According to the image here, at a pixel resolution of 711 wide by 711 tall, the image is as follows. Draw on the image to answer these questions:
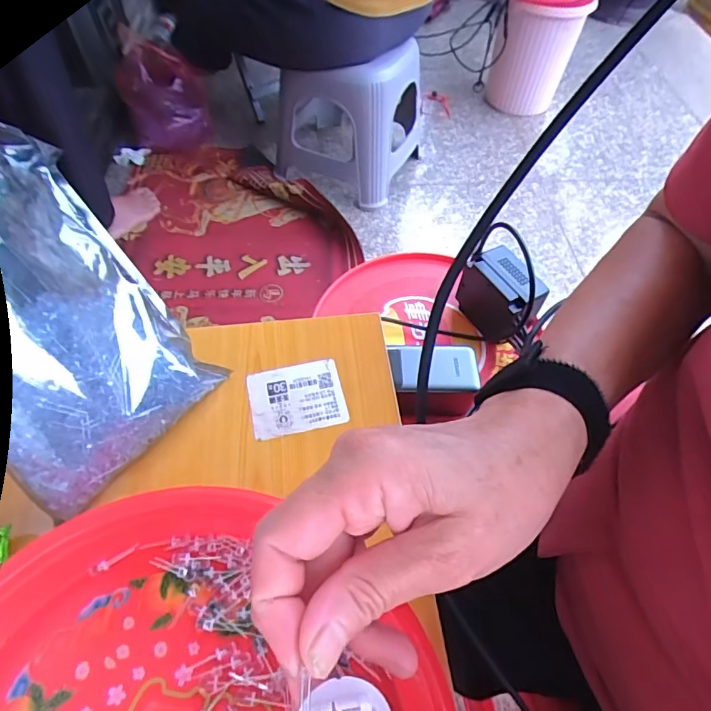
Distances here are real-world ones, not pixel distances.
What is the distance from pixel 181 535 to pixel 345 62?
985 mm

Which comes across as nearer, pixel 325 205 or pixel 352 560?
pixel 352 560

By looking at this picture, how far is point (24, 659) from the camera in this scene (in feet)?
0.741

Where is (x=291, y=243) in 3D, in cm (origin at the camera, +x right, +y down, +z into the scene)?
(-14.8, -25.9, 110.2)

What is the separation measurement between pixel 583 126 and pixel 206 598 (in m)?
1.616

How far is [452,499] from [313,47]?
1.009 metres

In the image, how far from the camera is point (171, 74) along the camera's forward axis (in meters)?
1.120

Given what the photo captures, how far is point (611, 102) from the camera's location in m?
1.463

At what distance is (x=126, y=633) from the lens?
23.2 centimetres

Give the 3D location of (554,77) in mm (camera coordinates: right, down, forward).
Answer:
(582, -814, 1400)

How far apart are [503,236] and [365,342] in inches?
35.77

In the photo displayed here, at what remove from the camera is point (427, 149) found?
134.3 cm

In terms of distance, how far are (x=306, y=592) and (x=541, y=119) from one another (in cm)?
164.9

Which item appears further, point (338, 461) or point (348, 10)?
point (348, 10)

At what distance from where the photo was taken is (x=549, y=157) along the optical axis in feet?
4.330

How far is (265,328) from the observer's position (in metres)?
0.340

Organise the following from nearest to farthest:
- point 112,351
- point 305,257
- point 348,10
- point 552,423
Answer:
point 552,423, point 112,351, point 348,10, point 305,257

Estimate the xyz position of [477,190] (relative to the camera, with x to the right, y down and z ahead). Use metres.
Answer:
(0.313, -0.422, 1.223)

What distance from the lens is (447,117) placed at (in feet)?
4.750

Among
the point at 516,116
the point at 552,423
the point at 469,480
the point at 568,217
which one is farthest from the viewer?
the point at 516,116

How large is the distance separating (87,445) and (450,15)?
218.5cm

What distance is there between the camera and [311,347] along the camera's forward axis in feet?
1.089
